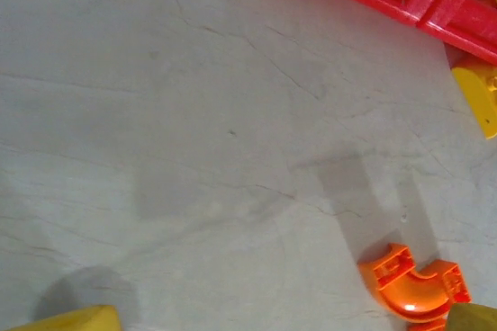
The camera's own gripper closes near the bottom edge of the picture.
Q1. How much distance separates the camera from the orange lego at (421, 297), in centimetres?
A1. 24.3

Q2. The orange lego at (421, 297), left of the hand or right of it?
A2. right

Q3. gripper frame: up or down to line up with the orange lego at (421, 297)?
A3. down

